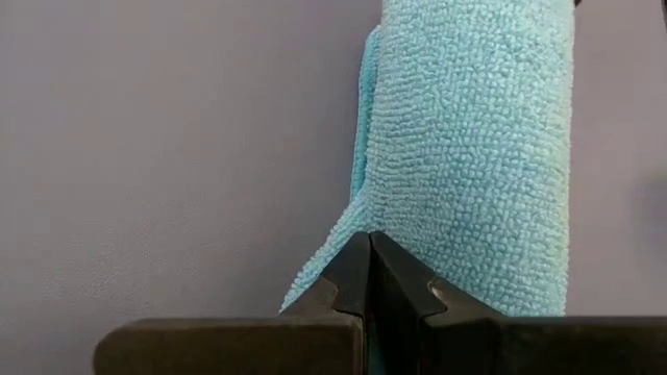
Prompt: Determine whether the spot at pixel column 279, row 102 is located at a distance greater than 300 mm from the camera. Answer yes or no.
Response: No.

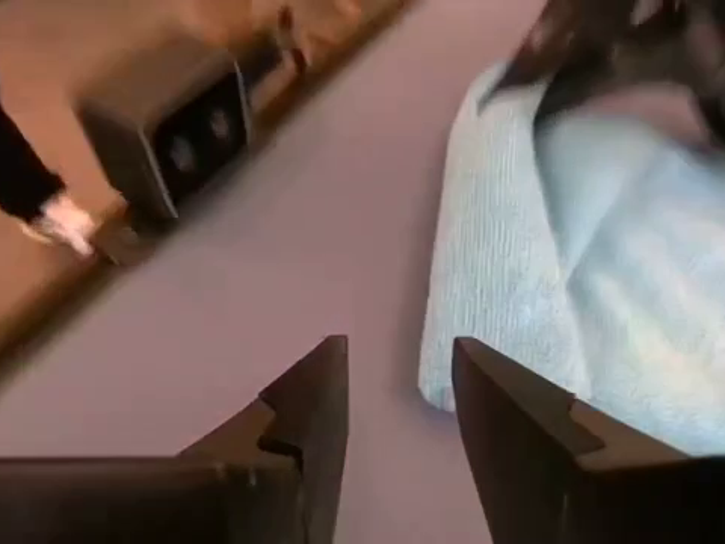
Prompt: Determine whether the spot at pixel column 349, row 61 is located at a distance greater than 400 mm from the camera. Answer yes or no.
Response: No.

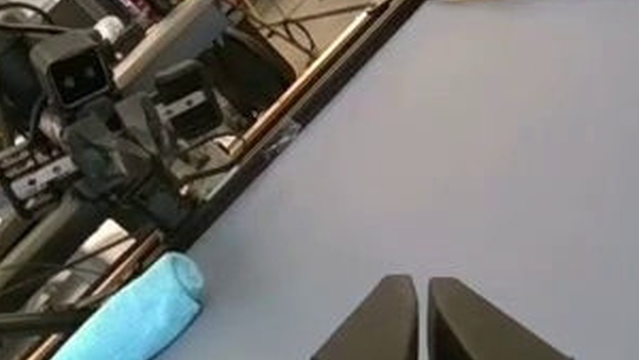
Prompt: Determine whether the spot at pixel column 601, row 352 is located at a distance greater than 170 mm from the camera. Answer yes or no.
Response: Yes.

